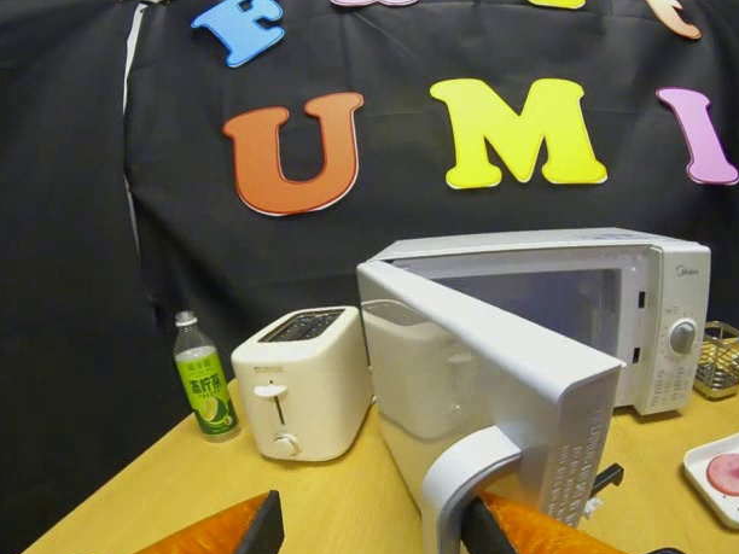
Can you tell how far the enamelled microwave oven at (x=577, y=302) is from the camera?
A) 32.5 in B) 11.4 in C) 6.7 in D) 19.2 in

D

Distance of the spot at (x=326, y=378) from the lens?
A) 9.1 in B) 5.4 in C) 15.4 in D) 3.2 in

C

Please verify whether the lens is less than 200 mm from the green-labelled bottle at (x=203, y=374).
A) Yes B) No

B

